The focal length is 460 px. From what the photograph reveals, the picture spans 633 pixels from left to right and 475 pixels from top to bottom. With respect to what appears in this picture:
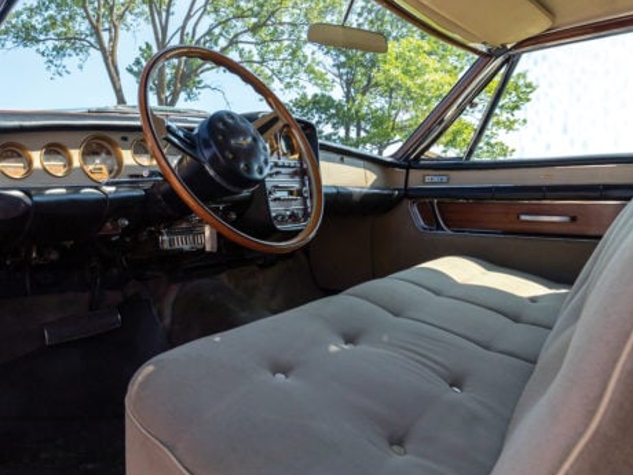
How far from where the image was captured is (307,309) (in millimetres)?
1185

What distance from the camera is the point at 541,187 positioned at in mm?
2164

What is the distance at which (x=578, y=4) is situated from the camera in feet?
6.46

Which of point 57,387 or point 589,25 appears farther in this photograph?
point 589,25

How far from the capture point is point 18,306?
1655 millimetres

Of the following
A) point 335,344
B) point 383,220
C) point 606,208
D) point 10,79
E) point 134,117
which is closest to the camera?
point 335,344

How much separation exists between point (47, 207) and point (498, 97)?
2.25 meters

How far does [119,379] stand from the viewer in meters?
1.72

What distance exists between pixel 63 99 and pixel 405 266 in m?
1.83

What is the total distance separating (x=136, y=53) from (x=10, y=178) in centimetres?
89

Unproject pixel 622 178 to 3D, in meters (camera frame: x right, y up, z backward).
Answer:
(1.17, 0.24, -2.01)

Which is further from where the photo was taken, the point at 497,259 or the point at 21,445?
the point at 497,259

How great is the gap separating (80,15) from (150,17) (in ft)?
1.21

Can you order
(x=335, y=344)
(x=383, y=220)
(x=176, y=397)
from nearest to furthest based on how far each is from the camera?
(x=176, y=397)
(x=335, y=344)
(x=383, y=220)

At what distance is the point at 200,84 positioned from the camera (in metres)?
1.66

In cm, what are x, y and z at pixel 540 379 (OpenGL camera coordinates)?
(29, -18, -68)

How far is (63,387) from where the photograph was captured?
1.62 meters

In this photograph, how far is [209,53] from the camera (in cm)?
129

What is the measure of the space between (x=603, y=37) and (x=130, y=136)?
209 cm

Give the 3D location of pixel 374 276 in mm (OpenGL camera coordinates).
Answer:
(302, -205, -2667)

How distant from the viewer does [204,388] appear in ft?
2.51

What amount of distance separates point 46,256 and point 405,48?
6.06 feet
